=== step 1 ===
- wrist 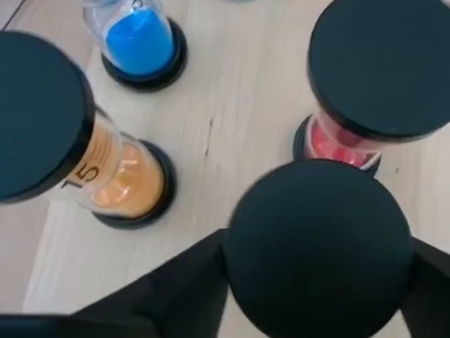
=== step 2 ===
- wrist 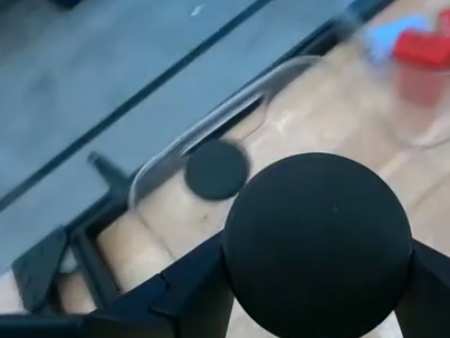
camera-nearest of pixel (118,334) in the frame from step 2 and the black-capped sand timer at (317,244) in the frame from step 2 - Pixel (118,334) in the frame from step 2
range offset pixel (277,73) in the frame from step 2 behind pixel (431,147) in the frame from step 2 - 8.7 centimeters
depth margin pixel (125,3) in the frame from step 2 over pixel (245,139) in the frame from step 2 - 189.0 centimeters
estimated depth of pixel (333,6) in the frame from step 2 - 40.8 centimeters
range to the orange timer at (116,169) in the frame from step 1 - 13.5 centimeters
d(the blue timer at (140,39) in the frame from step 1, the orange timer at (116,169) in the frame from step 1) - 8.0 centimeters
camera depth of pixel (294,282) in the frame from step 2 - 8.2 centimeters
